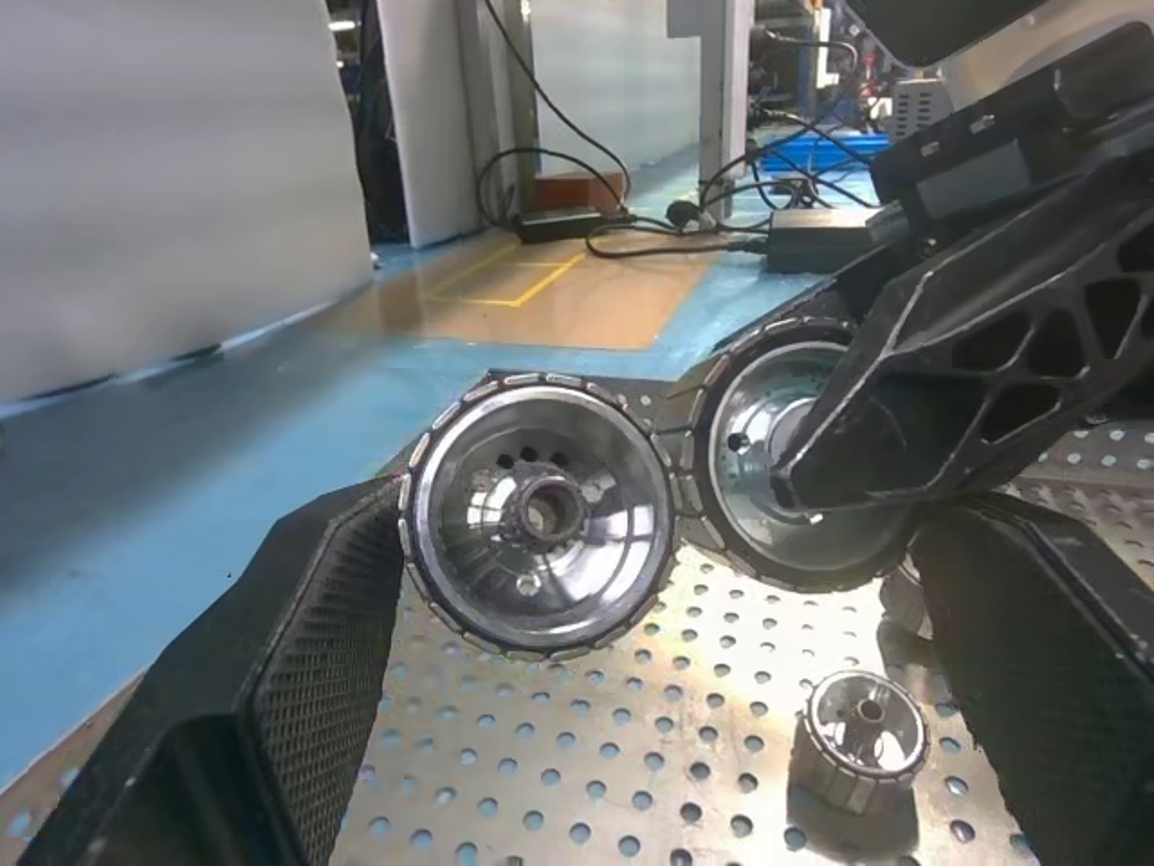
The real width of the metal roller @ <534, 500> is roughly 1.3 in.
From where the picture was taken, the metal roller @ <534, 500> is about 3.7 in away.
